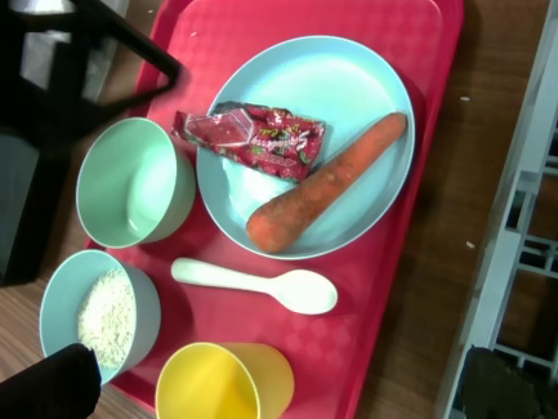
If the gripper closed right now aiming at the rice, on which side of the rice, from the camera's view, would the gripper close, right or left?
right
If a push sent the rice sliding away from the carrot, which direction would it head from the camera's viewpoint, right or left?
left
